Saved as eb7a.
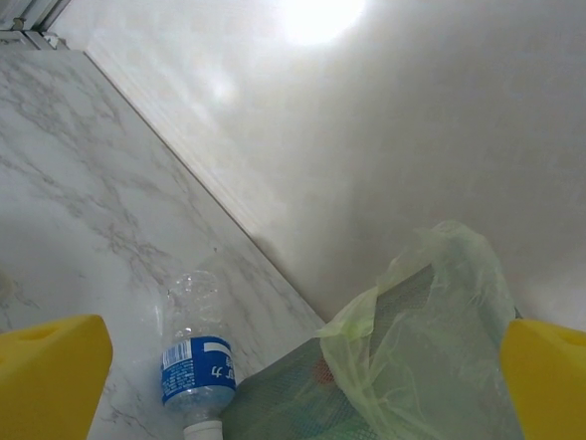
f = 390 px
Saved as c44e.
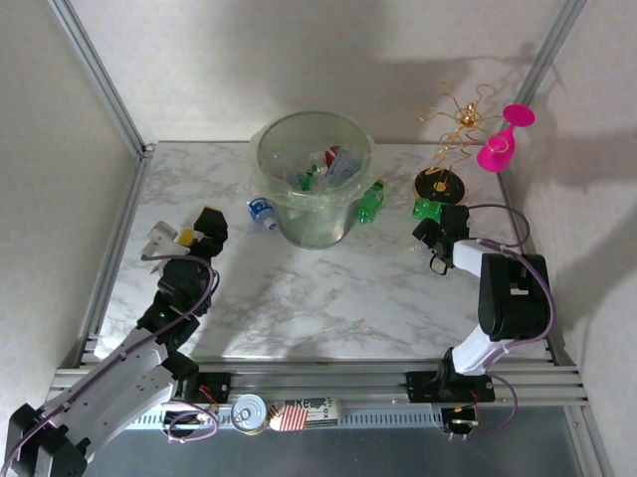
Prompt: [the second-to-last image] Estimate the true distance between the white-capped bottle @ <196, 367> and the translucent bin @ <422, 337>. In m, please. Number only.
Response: 0.196

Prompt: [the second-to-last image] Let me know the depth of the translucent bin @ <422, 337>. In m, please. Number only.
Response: 0.231

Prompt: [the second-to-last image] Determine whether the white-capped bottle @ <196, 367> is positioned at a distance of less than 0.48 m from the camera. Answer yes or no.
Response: Yes

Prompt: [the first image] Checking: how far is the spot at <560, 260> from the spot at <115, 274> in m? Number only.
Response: 0.608

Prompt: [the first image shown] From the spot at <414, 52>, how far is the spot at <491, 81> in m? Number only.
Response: 0.106

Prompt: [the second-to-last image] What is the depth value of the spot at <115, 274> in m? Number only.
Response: 0.388

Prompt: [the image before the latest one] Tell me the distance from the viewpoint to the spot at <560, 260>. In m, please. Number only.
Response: 0.574

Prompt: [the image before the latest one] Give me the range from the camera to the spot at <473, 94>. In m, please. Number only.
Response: 0.497

